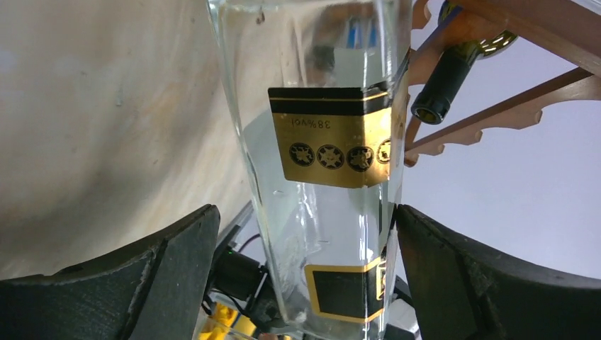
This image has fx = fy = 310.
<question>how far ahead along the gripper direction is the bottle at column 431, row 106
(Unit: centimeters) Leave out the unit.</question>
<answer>12.6</answer>
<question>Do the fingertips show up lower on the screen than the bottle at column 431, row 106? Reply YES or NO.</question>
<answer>YES.</answer>
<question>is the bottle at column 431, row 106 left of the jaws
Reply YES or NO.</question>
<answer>NO.</answer>
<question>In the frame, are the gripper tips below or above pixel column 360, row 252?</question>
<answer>Above.</answer>
